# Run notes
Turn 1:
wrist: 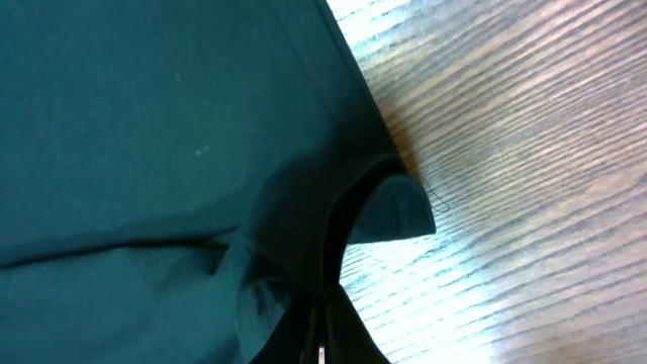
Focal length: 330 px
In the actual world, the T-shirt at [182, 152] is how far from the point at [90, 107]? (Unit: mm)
54 mm
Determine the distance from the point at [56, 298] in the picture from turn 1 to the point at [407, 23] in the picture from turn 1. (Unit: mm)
281 mm
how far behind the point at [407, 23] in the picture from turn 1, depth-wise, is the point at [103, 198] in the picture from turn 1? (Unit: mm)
53 mm
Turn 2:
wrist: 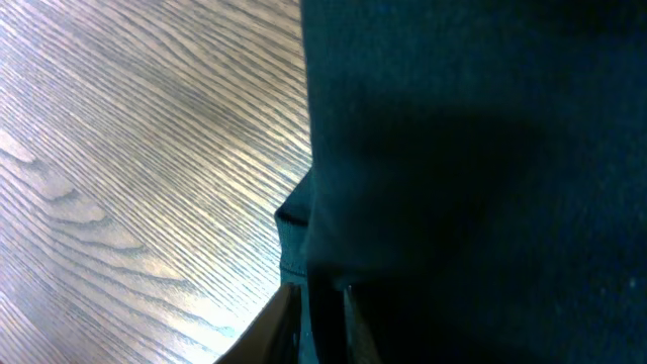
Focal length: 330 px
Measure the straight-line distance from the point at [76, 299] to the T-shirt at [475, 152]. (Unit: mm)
252 mm
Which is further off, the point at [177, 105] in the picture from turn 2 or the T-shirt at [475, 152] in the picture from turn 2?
The point at [177, 105] in the picture from turn 2
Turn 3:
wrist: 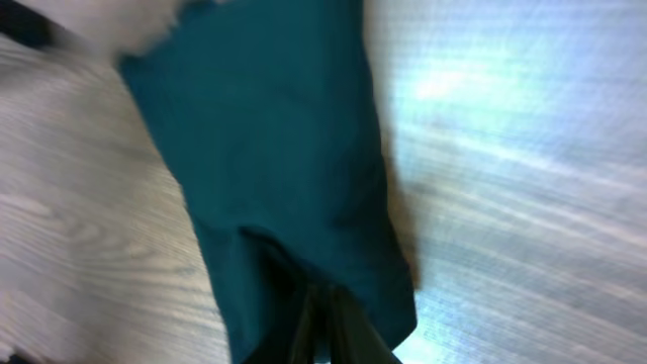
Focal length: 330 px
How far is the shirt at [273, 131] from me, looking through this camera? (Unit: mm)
241 mm
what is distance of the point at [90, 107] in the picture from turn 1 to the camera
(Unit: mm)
174 mm
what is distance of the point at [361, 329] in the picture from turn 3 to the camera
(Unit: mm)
65 mm
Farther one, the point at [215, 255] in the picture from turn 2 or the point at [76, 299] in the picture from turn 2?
The point at [76, 299] in the picture from turn 2
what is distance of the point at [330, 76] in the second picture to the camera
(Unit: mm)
135 mm
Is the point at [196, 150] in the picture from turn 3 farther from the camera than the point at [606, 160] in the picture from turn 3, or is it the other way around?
The point at [196, 150] in the picture from turn 3
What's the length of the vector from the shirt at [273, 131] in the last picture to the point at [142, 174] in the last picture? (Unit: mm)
146 mm
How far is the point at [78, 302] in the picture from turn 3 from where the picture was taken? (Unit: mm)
355 mm
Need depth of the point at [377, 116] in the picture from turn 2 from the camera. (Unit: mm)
132 mm
